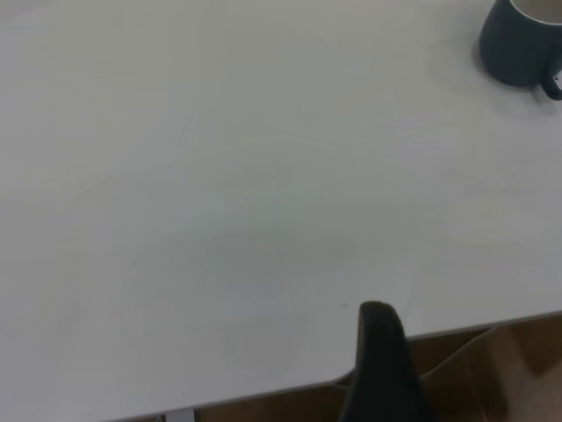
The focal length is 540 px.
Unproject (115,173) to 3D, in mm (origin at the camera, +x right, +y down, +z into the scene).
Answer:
(-169, -43, 532)

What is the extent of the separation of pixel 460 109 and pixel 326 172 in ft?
0.524

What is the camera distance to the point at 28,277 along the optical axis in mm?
486

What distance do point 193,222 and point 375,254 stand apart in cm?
17.2

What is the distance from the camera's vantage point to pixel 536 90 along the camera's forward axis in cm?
56.9

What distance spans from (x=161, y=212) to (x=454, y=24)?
0.389 metres

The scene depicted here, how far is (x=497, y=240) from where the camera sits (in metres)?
0.494

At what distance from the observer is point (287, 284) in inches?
18.81

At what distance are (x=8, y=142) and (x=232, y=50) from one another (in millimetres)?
252

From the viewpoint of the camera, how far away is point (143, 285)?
480 mm

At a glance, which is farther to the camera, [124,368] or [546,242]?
[546,242]

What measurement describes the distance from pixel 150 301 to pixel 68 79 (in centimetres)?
27.5

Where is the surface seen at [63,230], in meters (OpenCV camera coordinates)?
(-0.208, 0.012, 0.505)

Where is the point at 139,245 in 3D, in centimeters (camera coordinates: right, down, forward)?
(-13.6, 2.6, 49.7)

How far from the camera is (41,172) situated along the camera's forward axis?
0.533 m

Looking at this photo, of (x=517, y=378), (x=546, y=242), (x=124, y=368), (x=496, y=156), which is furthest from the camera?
(x=517, y=378)

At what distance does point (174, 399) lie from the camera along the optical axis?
0.437 meters

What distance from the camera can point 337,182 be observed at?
0.524 meters

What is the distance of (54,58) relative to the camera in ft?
1.965

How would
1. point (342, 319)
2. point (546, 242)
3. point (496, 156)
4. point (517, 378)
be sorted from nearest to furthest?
1. point (342, 319)
2. point (546, 242)
3. point (496, 156)
4. point (517, 378)

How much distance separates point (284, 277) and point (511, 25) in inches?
12.84

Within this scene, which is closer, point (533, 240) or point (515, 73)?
point (533, 240)

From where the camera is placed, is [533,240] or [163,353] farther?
[533,240]
